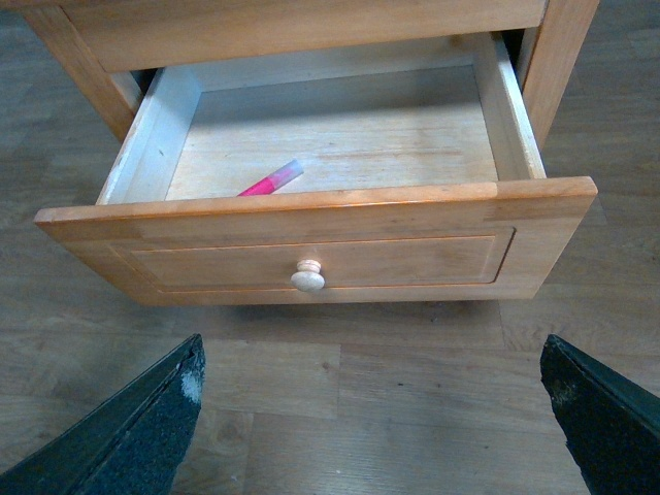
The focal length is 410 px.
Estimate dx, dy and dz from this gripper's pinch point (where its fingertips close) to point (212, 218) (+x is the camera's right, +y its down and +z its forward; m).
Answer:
(-0.083, -0.045, 0.163)

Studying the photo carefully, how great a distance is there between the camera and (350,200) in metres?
0.249

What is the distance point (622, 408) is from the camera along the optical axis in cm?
7.4

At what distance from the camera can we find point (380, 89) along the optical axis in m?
0.464

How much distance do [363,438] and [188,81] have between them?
0.506 metres

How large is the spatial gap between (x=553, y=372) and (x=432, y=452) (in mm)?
509

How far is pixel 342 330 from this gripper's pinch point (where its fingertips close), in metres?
0.552

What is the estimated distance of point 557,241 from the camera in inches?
10.69

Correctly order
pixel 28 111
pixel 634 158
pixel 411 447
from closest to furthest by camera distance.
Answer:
pixel 411 447 → pixel 634 158 → pixel 28 111

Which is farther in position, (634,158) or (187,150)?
(634,158)

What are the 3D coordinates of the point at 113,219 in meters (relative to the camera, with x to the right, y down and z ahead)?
(-0.143, -0.022, 0.270)

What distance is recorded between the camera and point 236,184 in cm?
42.1

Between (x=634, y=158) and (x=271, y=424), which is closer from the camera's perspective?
(x=271, y=424)

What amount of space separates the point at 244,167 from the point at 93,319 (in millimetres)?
486

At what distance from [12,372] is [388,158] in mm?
721

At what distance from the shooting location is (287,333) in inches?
25.70

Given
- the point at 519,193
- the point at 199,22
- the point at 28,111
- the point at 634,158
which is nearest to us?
the point at 519,193

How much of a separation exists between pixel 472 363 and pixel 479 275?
0.324m

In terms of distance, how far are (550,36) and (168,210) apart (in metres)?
0.317

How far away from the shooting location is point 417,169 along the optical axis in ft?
1.299

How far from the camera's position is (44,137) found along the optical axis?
102.6cm

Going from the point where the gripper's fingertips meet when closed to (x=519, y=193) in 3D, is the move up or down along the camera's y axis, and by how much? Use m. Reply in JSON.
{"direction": "up", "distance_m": 0.057}

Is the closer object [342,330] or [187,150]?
[187,150]

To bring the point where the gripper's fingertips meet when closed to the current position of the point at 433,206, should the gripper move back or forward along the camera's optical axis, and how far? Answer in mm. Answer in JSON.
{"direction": "forward", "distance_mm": 144}

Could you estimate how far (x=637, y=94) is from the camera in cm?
83.0

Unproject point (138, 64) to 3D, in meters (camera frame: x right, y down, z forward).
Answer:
(-0.170, -0.167, 0.362)

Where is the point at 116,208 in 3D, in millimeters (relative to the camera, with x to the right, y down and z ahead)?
(-143, -29, 272)
